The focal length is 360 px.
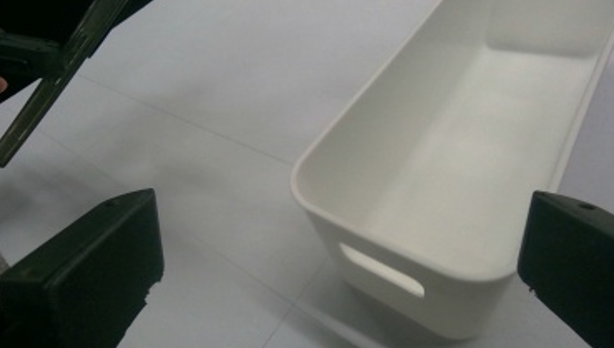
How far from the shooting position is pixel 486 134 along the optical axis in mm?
267

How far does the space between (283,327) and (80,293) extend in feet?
0.58

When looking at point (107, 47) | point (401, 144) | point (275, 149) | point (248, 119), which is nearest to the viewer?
point (401, 144)

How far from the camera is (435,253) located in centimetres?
22.0

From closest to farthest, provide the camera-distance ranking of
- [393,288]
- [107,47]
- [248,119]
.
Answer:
[393,288]
[248,119]
[107,47]

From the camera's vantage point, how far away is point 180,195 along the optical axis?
31.3cm

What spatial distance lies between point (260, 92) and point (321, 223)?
260 mm

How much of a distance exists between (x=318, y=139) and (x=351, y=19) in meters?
0.31

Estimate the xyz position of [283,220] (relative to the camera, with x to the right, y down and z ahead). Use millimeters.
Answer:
(-17, 35, 268)

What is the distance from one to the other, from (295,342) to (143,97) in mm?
356

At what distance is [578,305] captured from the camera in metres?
0.08

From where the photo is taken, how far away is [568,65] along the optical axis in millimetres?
283

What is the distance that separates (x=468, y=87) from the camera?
0.30 meters

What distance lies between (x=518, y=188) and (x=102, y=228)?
243mm

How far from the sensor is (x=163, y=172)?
0.34 meters

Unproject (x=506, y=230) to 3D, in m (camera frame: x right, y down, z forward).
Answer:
(0.122, 0.035, 0.220)

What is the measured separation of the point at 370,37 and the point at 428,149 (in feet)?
0.60

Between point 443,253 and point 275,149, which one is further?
point 275,149

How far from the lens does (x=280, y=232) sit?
0.861 ft

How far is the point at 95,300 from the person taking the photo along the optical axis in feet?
0.20

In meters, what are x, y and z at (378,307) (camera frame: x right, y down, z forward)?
(0.042, 0.078, 0.210)

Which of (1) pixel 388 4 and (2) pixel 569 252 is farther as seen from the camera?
(1) pixel 388 4

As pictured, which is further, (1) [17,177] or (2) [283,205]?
(1) [17,177]
